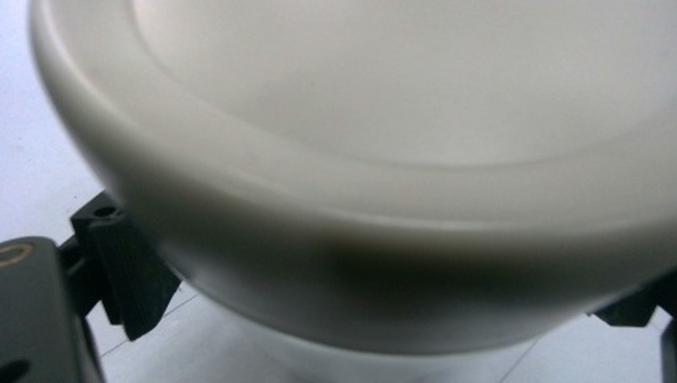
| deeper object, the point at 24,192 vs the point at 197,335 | point at 24,192 |
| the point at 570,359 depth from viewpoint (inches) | 5.0 |
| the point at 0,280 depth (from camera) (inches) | 2.4 |
